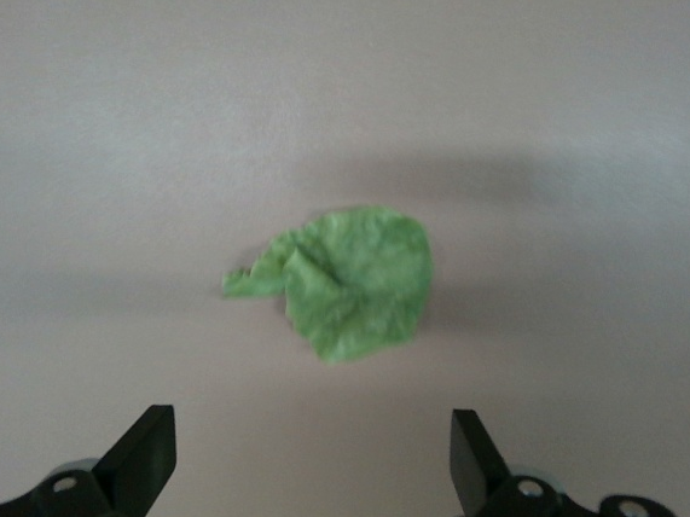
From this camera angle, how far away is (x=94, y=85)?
0.30 m

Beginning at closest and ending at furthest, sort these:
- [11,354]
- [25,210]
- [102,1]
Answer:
1. [102,1]
2. [25,210]
3. [11,354]

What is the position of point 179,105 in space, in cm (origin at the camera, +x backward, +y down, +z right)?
(-30.3, -10.0, -10.8)

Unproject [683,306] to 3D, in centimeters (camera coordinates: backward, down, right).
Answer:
(-33.3, 3.4, 24.2)

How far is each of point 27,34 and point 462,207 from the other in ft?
0.99

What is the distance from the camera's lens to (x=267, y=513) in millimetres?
363

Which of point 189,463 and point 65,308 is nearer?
point 65,308

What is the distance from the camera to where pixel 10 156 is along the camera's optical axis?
30.8cm

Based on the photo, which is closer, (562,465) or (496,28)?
(496,28)

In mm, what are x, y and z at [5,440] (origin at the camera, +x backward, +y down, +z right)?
(-349, 137, -256)

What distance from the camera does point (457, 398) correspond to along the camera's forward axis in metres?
0.35

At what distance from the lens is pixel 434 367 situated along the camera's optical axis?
341 millimetres

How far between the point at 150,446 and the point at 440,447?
0.886 ft

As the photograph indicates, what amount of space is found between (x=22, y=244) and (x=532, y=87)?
0.36 meters

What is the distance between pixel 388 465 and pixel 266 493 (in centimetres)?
9.7

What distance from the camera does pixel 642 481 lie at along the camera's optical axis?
1.183ft

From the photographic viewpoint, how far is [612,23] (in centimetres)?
29.6

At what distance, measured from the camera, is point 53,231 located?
0.32m

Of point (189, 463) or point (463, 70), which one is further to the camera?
point (189, 463)

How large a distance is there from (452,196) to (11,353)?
334 mm

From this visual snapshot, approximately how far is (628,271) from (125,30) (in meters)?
0.37

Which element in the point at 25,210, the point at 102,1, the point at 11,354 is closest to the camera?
the point at 102,1

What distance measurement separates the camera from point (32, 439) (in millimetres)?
349
